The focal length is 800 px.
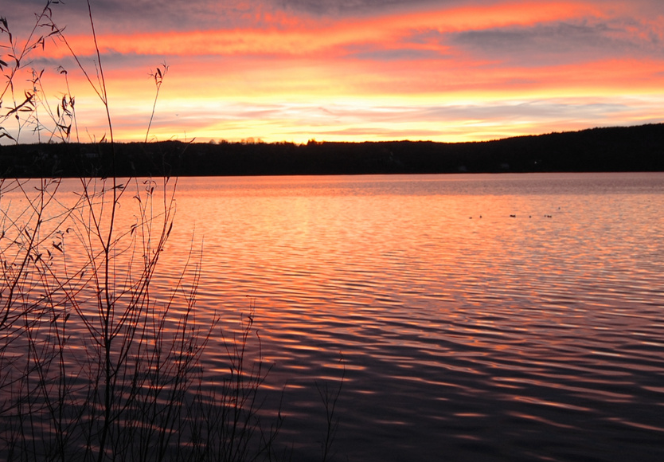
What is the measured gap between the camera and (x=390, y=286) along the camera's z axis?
21.3 m

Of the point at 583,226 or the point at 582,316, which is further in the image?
the point at 583,226

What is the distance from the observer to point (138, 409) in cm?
1045

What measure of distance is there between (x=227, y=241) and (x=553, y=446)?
79.9 ft

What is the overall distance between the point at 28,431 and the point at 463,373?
21.5ft

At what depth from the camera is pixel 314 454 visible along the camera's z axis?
9.09 m

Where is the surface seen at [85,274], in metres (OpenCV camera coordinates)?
(-6.49, 1.15, 20.68)

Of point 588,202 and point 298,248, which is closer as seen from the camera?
point 298,248

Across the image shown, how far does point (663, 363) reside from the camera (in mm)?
13398

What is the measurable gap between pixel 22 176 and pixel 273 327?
1020 centimetres

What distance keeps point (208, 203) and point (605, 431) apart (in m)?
57.8

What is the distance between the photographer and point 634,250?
2962cm

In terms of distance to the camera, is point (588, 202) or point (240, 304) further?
point (588, 202)

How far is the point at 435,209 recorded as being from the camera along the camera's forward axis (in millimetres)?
55426

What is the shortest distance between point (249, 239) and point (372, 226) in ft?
30.4

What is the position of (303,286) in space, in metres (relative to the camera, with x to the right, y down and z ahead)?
(-0.76, 1.45, 21.22)

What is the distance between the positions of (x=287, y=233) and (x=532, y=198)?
38.6 metres

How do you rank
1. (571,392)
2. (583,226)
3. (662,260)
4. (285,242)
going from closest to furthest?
1. (571,392)
2. (662,260)
3. (285,242)
4. (583,226)

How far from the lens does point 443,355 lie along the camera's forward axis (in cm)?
1382

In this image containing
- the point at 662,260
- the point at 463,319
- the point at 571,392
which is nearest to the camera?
the point at 571,392

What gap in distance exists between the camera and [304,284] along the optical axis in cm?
2149

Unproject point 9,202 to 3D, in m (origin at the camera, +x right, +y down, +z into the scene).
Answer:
(-21.24, -1.82, 51.06)

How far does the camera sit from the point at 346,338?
15053mm
